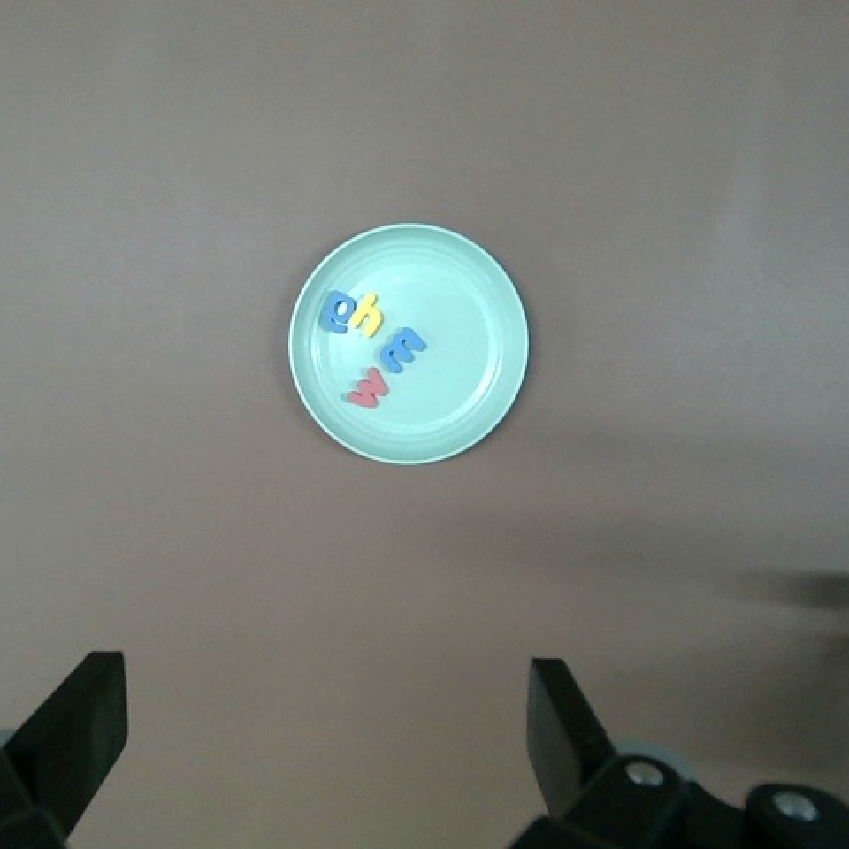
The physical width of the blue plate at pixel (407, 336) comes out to 19.9 centimeters.
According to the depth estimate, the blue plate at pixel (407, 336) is 58.9 centimeters from the camera.
